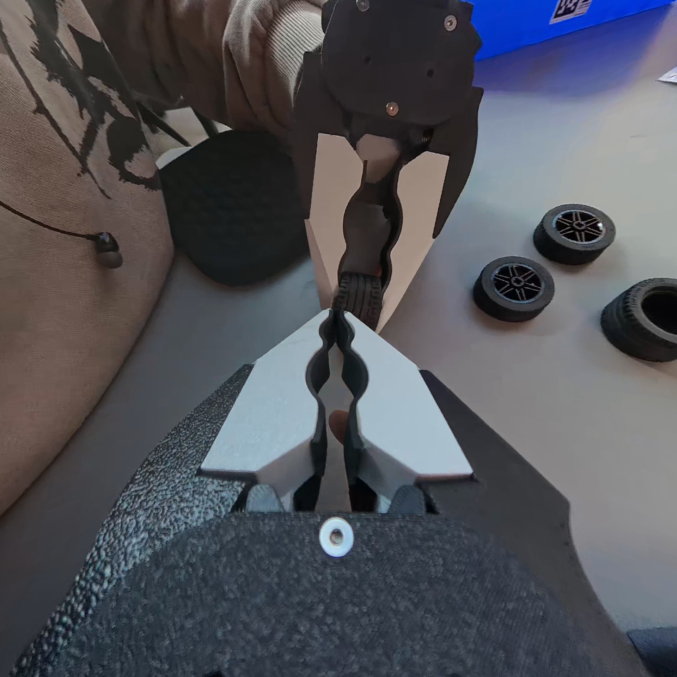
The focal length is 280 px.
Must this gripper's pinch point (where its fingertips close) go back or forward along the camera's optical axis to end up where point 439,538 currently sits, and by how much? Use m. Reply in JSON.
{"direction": "back", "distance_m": 0.103}

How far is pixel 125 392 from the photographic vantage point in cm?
19.7

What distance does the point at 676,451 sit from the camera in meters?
0.140

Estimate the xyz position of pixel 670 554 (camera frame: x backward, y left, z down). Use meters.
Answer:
(-0.124, -0.145, 0.095)

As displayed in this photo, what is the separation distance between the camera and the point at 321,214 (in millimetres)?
150

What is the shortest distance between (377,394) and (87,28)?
0.973 feet

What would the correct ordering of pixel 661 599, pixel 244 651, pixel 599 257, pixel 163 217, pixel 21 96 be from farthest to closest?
pixel 163 217
pixel 599 257
pixel 21 96
pixel 661 599
pixel 244 651

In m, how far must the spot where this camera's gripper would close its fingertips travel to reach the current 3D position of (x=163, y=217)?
0.184

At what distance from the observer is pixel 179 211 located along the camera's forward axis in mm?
244

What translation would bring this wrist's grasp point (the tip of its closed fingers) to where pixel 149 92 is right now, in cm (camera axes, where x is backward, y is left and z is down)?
(-11.3, 17.7, -21.6)

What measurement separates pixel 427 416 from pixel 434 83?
155 mm

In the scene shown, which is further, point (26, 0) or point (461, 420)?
point (26, 0)

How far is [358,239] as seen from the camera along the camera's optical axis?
0.228 m

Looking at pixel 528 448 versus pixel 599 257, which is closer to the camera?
pixel 528 448

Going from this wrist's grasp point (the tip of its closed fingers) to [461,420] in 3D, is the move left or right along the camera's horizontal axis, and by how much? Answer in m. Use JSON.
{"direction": "right", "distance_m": 0.033}

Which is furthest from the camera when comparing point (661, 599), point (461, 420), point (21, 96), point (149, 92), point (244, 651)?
point (149, 92)

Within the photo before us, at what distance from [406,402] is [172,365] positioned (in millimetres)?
181

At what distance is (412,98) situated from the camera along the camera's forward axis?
0.135 meters

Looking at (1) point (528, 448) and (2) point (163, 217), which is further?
(2) point (163, 217)

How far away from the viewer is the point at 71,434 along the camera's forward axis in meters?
0.185

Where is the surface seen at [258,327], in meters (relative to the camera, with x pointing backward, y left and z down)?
(-0.205, 0.057, -0.008)

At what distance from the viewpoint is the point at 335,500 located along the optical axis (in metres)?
0.152

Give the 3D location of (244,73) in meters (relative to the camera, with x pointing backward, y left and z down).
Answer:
(-0.204, 0.068, -0.191)

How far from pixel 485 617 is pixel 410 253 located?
147mm

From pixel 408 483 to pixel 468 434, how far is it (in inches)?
0.82

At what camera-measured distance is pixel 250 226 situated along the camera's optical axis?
0.739 feet

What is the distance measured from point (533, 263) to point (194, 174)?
0.289 m
